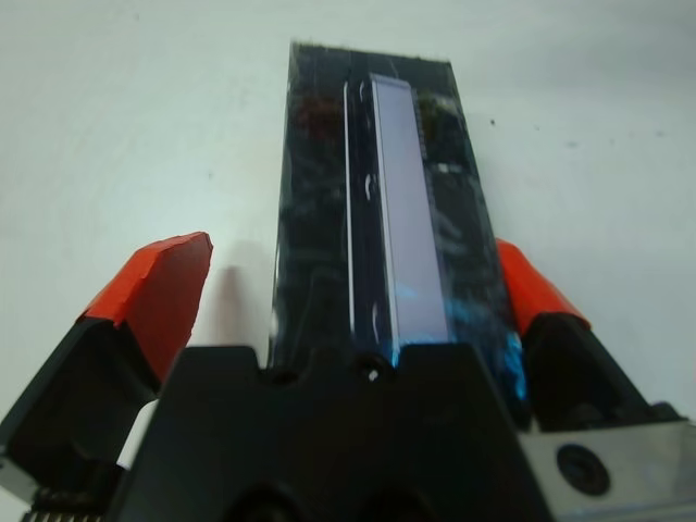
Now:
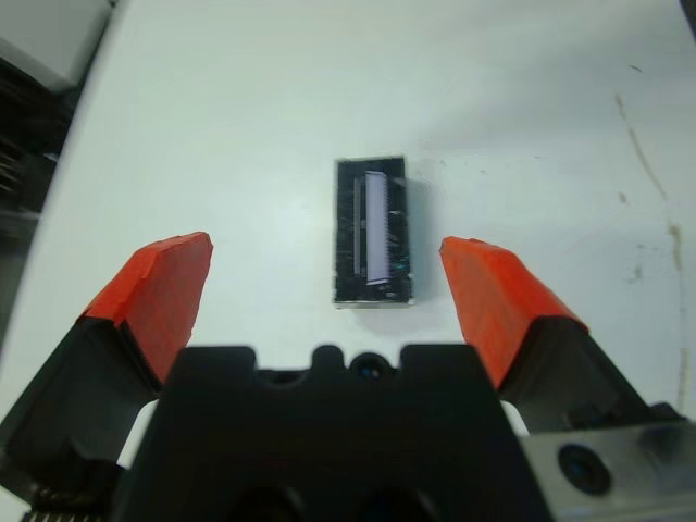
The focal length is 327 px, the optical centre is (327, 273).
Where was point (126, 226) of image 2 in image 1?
out of view
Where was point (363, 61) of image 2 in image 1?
out of view
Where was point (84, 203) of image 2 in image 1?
out of view
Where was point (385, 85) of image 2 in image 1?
out of view
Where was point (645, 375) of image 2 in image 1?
out of view
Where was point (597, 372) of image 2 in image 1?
on the gripper
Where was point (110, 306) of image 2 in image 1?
on the gripper
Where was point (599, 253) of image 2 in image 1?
out of view
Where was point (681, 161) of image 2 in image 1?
out of view
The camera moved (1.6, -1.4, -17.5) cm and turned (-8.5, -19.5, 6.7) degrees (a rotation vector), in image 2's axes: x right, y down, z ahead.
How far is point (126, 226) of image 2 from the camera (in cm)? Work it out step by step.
Same point in image 1: out of view, so can't triangulate
Depth ≈ 41.6 cm
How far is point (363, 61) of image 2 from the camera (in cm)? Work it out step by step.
Same point in image 1: out of view, so can't triangulate
Depth ≈ 32.2 cm
